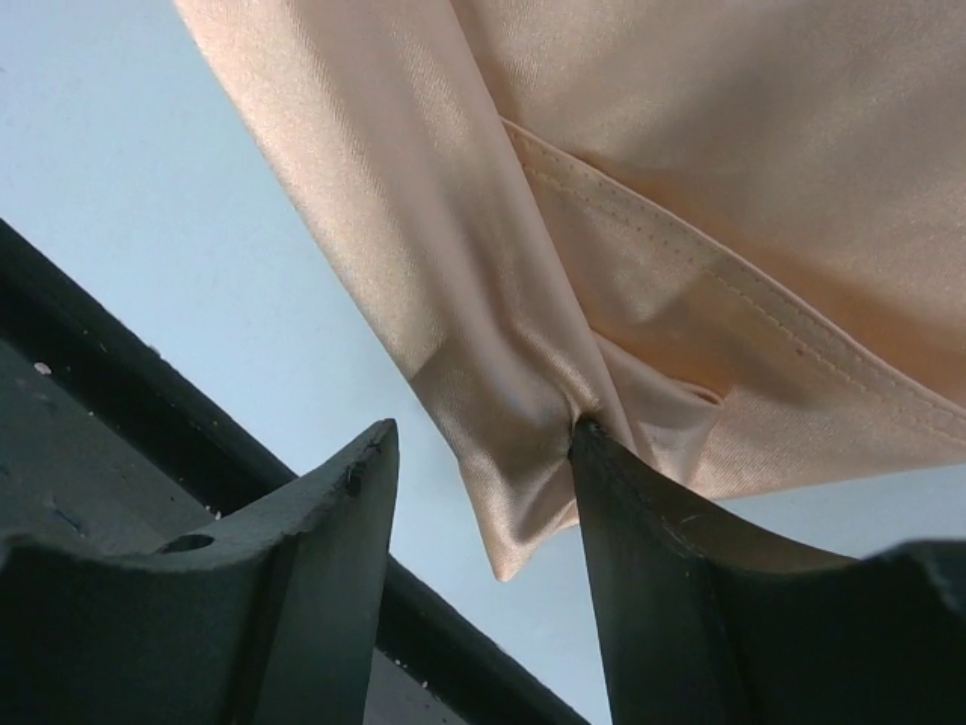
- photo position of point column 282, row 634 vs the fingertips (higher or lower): Lower
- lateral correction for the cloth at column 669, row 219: Right
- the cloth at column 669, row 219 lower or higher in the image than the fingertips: Higher
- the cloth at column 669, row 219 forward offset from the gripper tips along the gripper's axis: 1.0 in
